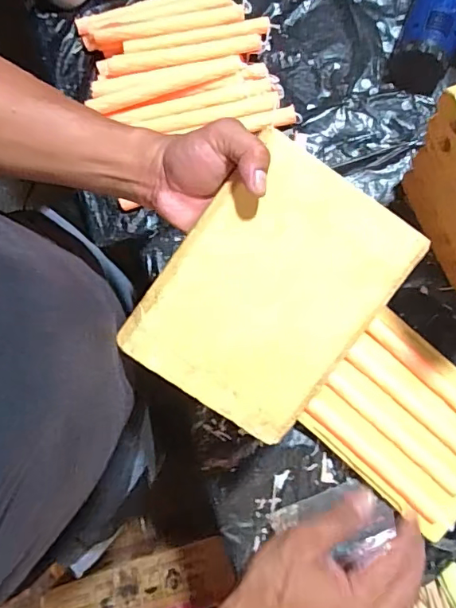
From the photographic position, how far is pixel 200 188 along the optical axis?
1.191 ft

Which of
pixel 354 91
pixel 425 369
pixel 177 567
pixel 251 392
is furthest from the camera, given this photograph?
pixel 177 567

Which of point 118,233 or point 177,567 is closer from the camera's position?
point 118,233

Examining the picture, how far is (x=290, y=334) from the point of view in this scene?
391mm

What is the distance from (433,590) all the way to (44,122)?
23.61 inches

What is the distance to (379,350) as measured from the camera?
53.8 centimetres

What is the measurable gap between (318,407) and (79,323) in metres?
0.302

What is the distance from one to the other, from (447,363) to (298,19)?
488mm

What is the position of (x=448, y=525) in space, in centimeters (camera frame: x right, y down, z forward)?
(23.5, 23.3, 53.3)

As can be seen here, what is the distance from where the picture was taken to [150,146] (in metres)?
0.367

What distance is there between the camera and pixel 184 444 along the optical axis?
1122 millimetres

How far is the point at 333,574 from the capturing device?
35.8cm

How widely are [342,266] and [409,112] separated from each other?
352 millimetres

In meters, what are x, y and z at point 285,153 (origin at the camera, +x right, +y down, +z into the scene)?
(0.042, -0.111, 0.346)

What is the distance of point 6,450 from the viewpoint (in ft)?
0.852

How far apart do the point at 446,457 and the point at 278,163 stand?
1.259 ft

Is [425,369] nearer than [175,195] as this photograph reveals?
No

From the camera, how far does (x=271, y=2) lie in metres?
0.620

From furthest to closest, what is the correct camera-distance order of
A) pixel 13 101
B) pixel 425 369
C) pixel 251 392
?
pixel 425 369 → pixel 251 392 → pixel 13 101

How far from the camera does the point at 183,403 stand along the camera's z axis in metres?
1.093

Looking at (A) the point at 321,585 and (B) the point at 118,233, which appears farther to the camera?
(B) the point at 118,233

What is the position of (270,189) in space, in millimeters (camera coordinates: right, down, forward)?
(32, -86, 356)
